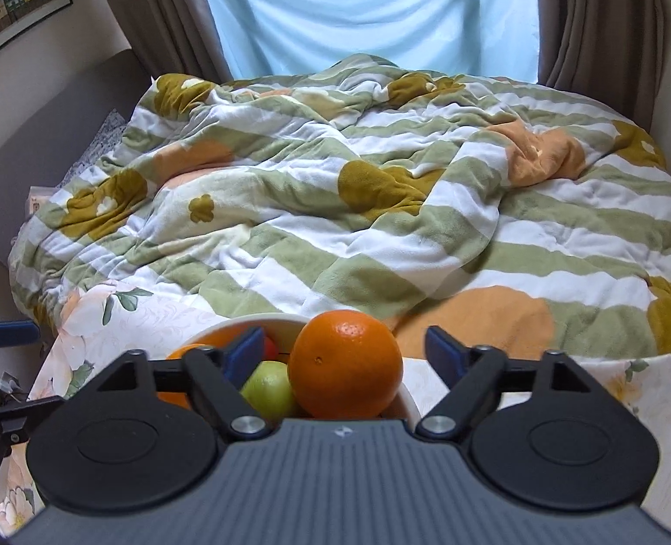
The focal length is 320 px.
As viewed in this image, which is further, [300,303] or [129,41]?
[129,41]

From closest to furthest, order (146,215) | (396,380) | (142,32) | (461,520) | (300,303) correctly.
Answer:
(461,520) → (396,380) → (300,303) → (146,215) → (142,32)

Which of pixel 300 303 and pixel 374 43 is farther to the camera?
pixel 374 43

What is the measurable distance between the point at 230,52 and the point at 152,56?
1.260 feet

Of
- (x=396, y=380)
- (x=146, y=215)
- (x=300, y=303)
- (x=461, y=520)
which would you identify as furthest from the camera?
(x=146, y=215)

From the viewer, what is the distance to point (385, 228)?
1.526ft

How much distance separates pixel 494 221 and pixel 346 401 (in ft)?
1.440

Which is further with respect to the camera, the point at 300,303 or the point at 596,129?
the point at 596,129

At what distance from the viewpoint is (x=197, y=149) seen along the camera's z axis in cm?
71.0

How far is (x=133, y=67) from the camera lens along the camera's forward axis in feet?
3.497

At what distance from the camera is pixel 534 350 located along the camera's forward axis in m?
0.306

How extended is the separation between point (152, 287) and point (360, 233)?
0.415 meters

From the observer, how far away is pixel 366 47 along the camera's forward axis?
3.386 feet

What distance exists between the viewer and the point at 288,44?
1.101 m

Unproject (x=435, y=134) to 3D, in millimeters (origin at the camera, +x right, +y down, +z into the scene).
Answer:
(222, -303, 645)

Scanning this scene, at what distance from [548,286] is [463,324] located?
14.2 centimetres

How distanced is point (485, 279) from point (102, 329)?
0.487 m

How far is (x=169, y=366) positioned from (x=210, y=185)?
627 mm

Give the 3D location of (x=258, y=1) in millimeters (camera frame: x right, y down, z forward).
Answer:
(-327, -1106, 952)

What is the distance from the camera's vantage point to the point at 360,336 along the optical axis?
0.466 ft

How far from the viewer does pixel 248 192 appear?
23.79 inches

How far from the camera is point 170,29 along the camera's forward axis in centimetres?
92.1

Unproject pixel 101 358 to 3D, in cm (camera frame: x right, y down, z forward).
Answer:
(-24.1, 9.2, 26.1)
